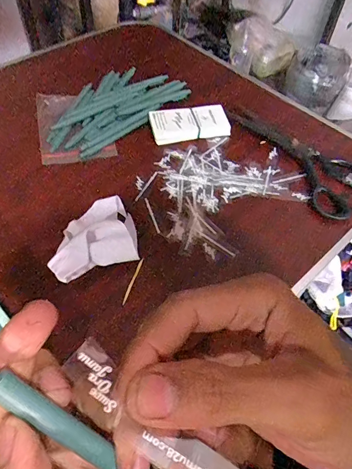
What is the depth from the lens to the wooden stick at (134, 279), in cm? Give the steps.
Opposite edges: (142, 258), (122, 305)
True size across the line of sight: about 5.4 cm
Size in the image = sqrt((142 - 122)^2 + (305 - 258)^2) = 51 px
Focal length: about 360 px
Depth = focal length * true size / size in the image = 360 * 5.4 / 51 = 38.1 cm
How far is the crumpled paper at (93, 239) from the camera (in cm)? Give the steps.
Opposite edges: (46, 264), (137, 234)
True size across the line of sight: about 10.5 cm
Size in the image = sqrt((137 - 46)^2 + (264 - 234)^2) = 96 px
Depth = focal length * true size / size in the image = 360 * 10.5 / 96 = 39.4 cm
